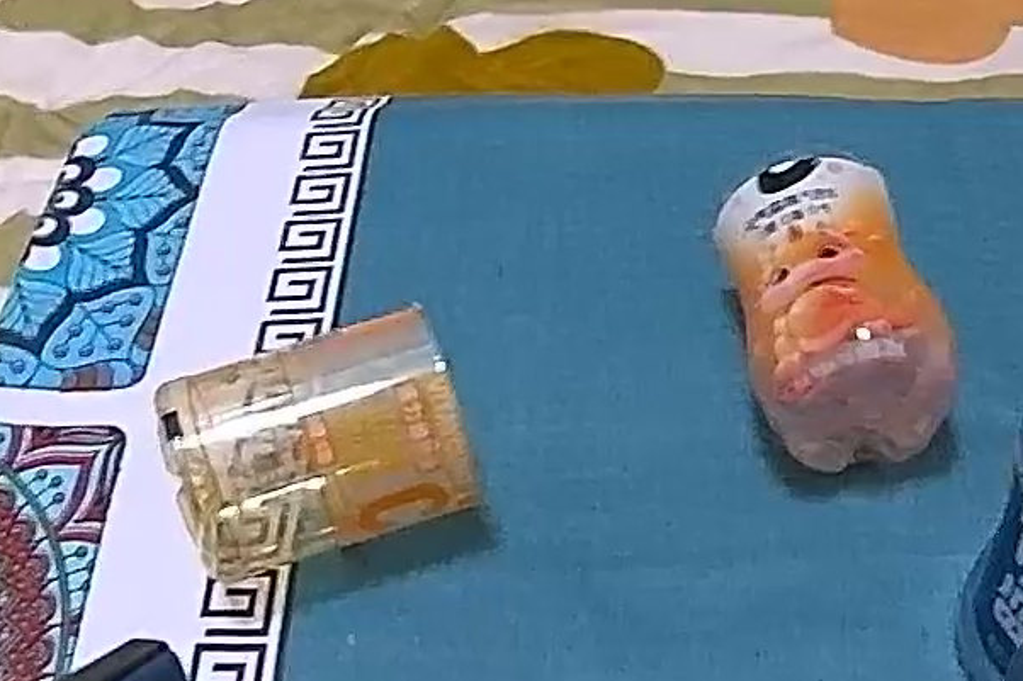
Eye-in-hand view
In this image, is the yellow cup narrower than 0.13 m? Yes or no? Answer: Yes
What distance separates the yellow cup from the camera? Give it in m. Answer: 0.32 m
